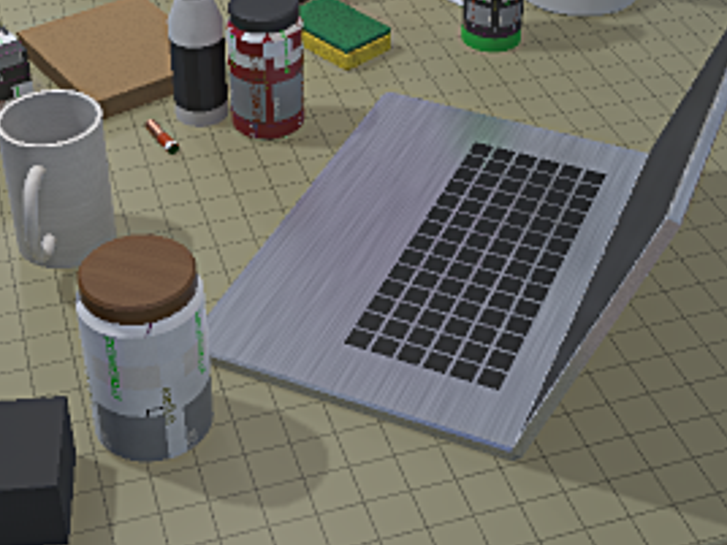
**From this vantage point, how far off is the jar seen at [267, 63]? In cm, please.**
107.4 centimeters

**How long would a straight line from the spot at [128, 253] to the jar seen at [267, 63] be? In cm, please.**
31.3 centimeters

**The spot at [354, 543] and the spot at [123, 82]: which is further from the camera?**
the spot at [123, 82]

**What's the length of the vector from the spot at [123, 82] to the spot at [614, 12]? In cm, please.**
48.1 centimeters

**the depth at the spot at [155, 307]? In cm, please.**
77.6 centimeters

